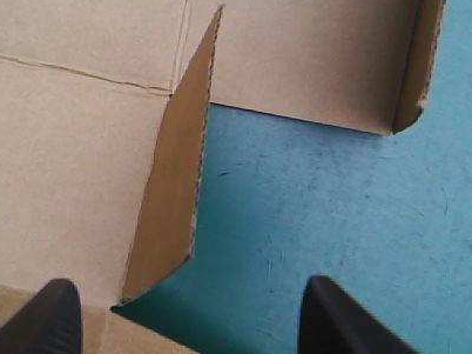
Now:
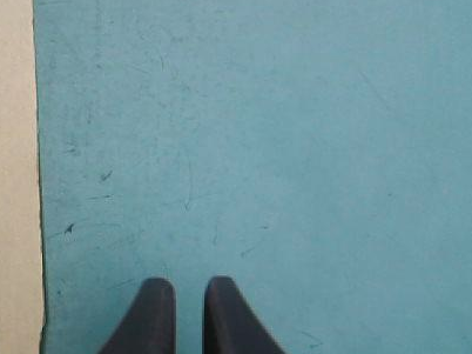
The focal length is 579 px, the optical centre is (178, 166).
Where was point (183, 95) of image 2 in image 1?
[460, 254]
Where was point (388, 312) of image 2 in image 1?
out of view
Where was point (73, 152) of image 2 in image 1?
hidden
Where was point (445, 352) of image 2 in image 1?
out of view
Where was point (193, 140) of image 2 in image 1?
[459, 311]
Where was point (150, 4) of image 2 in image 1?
[447, 130]
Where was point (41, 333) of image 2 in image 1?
out of view
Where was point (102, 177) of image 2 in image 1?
hidden
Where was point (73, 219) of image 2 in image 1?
out of view
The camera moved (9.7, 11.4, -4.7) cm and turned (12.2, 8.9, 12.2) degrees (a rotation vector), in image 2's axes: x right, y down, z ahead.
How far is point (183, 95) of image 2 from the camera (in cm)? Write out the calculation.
In image 1: (460, 254)
Lens distortion: small
Corrected for the turn = (460, 254) rotated by (-12.2, -8.9, -12.2) degrees = (390, 323)
Shift in y = 323 − 95 = 228 px
Pixels from centre = 323 − 166 = 157 px
Depth = (focal length × move down − pixels from centre × move ahead) / shift = (579 × 11.4 − 157 × (-4.7)) / 228 = (6600.6 − (-737.9)) / 228 = 7338.5 / 228 = 32.2 cm
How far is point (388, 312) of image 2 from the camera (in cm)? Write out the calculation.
In image 1: out of view, so can't triangulate
Depth ≈ 30.5 cm
